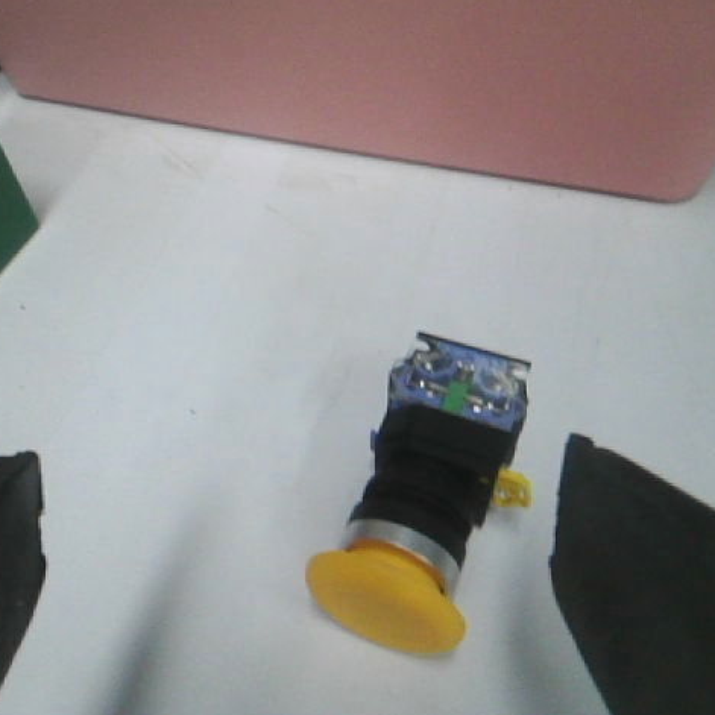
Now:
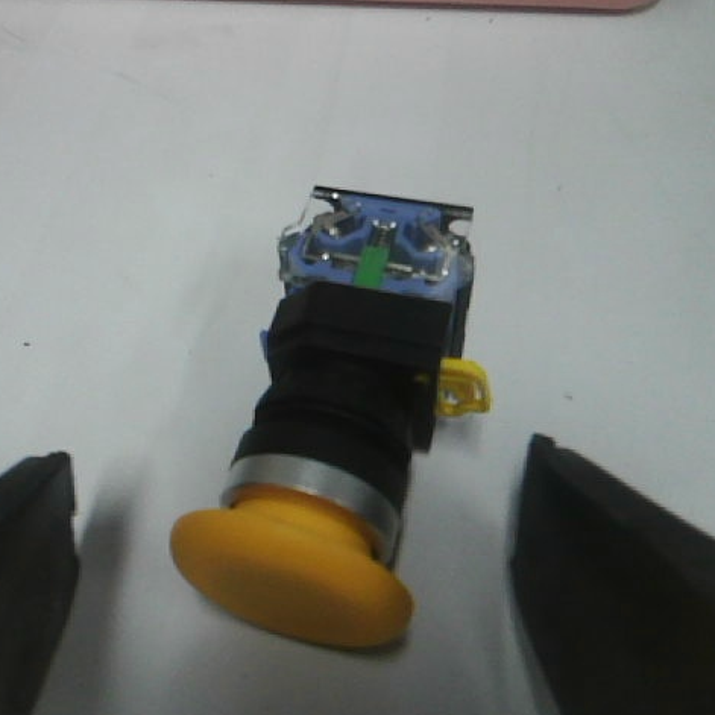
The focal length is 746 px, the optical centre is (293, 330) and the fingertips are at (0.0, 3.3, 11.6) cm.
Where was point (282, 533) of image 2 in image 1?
[382, 572]
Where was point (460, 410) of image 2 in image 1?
[508, 503]
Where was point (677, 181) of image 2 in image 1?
[690, 346]
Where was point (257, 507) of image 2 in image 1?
[366, 553]
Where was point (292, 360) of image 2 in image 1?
[394, 456]
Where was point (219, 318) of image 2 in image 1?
[333, 410]
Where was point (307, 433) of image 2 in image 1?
[403, 508]
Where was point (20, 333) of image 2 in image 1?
[187, 401]
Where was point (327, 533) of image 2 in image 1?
[412, 576]
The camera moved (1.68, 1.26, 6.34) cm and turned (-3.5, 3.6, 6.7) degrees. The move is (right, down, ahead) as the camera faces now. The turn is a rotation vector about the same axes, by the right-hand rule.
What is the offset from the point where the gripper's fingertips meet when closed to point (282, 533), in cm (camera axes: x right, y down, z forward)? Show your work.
Match in image 1: (382, 572)
Lens distortion: small
With the camera's turn undone = (382, 572) rotated by (3.5, -3.6, -6.7) degrees = (358, 512)
Parallax in x = 358 − 282 = 76 px
Pixels from centre = 358 − 293 = 65 px
Depth = (focal length × move right − pixels from centre × move ahead) ÷ parallax = (746 × 1.68 − 65 × 6.34) ÷ 76 = (1253.28 − 412.1) ÷ 76 = 841.18 ÷ 76 = 11.1 cm
Right of the camera = (x − centre x) × depth ÷ focal length = (282 − 293) × 11.1 ÷ 746 = -0.2 cm
Down from the camera = (y − centre y) × depth ÷ focal length = (533 − 330) × 11.1 ÷ 746 = 3.0 cm
From the fingertips = (right, down, depth) − fingertips = (-0.2, 3.0, 11.1) − (0.0, 3.3, 11.6) = (-0.2, -0.3, -0.5) cm
Between the fingers? yes
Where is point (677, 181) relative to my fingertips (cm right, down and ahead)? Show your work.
Match in image 1: (690, 346)
Lens distortion: small
With the camera's turn undone = (690, 346) rotated by (3.5, -3.6, -6.7) degrees = (629, 258)
Parallax in y = 258 − 181 = 77 px
Pixels from centre = 258 − 330 = -72 px
Depth = (focal length × move down − pixels from centre × move ahead) ÷ parallax = (746 × 1.26 − (-72) × 6.34) ÷ 77 = (939.96 − (-456.48)) ÷ 77 = 1396.44 ÷ 77 = 18.1 cm
Right of the camera = (x − centre x) × depth ÷ focal length = (677 − 293) × 18.1 ÷ 746 = 9.3 cm
Down from the camera = (y − centre y) × depth ÷ focal length = (181 − 330) × 18.1 ÷ 746 = -3.6 cm
From the fingertips = (right, down, depth) − fingertips = (9.3, -3.6, 18.1) − (0.0, 3.3, 11.6) = (9.3, -6.9, 6.5) cm
Between the fingers? no
